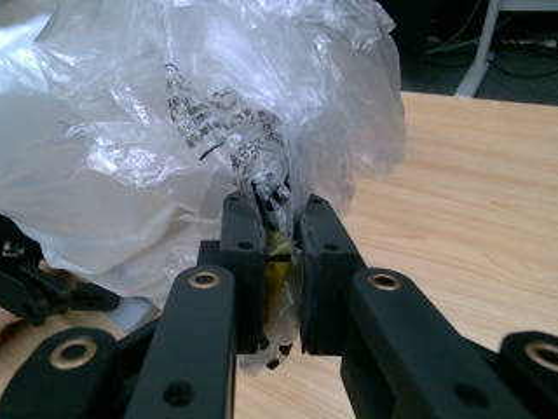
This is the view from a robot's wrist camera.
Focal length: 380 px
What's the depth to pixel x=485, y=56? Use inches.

The depth is 63.5 inches.

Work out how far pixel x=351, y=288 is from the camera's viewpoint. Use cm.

Depth: 7.6 centimetres.

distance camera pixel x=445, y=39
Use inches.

About 70.9 inches from the camera.

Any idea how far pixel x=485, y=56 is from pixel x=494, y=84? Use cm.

~12.9 centimetres

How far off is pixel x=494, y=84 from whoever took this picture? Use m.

Looks like 1.582 metres.

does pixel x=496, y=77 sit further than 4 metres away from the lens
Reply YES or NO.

NO

